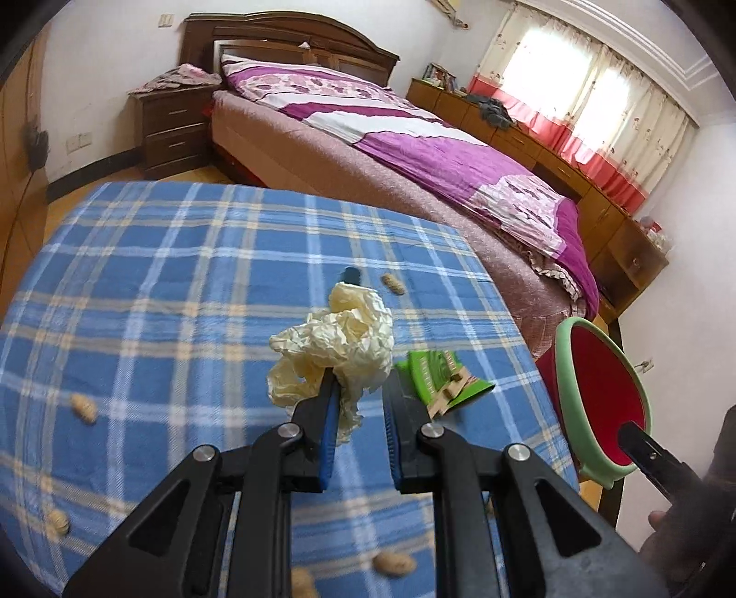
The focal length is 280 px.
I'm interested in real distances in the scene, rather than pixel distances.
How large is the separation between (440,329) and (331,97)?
5.333 ft

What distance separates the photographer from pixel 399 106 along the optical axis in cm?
172.7

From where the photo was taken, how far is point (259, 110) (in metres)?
0.97

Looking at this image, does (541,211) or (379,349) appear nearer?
(379,349)

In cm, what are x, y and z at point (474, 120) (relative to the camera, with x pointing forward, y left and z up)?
(240.4, -117.3, 197.8)

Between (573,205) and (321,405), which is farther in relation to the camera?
(573,205)

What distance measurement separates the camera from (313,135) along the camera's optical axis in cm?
86.4

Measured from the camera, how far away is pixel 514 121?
239.1 cm

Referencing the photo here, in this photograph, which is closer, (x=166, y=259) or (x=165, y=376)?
(x=165, y=376)

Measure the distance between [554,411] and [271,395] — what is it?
286 mm

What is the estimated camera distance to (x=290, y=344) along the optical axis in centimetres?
11.4

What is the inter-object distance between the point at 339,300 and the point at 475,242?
655 millimetres

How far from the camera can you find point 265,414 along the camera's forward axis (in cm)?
16.3

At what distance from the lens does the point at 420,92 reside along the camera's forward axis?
2.59 metres

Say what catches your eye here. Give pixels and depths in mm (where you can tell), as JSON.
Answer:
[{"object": "dark wooden headboard", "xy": [285, 44]}, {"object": "plaid table", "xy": [161, 275], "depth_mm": 198}, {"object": "bed", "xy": [414, 156], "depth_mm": 798}, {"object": "dark nightstand", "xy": [172, 126], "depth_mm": 995}, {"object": "crumpled paper", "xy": [338, 338], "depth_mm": 110}]

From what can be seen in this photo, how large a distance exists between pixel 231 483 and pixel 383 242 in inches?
11.98

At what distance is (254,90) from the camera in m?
1.06

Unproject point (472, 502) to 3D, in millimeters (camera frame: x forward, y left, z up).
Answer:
(47, -23, -43)
